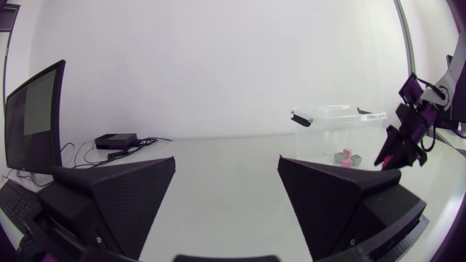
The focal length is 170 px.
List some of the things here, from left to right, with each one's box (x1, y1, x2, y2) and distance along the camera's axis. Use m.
- clear plastic box: [291, 105, 387, 170], 0.324 m
- gray block: [334, 152, 347, 163], 0.352 m
- pink block: [341, 159, 352, 167], 0.361 m
- gray block: [350, 154, 362, 166], 0.360 m

